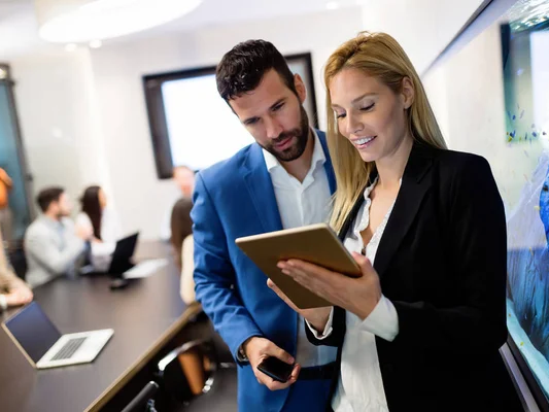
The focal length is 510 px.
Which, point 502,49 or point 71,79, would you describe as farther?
point 71,79

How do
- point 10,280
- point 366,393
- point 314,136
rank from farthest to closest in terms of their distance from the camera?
point 10,280
point 314,136
point 366,393

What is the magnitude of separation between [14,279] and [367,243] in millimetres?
3463

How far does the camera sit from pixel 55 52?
6.70m

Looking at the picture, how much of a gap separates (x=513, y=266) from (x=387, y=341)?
0.45m

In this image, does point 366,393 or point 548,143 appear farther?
point 366,393

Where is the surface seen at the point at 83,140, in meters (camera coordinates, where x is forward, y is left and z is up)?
(7.20, 2.67, 0.92)

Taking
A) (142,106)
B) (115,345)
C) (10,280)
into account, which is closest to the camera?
(115,345)

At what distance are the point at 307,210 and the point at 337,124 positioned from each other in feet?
1.21

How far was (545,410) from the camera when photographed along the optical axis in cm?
103

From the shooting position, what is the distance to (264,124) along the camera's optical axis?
1.43m

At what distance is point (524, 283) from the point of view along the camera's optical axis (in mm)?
1153

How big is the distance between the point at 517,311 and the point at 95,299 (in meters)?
2.76

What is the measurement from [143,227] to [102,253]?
234cm

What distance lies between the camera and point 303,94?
1.58 meters

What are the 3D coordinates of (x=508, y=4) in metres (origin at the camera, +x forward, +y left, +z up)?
(1.03, -0.48, 0.41)

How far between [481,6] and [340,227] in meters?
0.60

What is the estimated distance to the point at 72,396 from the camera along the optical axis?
2.02 m

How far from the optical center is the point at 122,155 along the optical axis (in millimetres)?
6279

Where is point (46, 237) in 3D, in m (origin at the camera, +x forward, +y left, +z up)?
(4.34, 1.92, -0.27)

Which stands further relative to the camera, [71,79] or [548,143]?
[71,79]

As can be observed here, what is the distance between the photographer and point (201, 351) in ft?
7.83

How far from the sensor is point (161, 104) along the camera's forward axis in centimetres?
615
